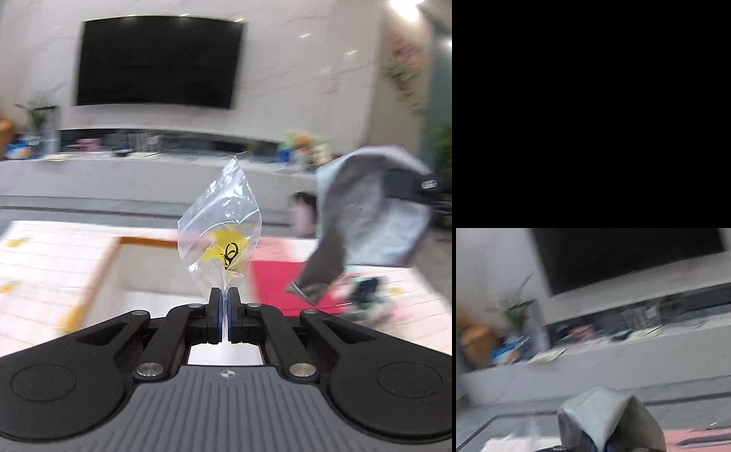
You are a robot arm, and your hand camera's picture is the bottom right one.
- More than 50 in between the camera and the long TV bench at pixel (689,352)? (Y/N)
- Y
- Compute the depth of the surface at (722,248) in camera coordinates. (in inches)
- 65.5 in
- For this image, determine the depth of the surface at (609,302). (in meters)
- 2.152 m
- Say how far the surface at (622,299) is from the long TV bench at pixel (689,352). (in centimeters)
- 59.8 cm
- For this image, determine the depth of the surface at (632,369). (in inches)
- 76.7 in
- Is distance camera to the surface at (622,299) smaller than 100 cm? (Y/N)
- N
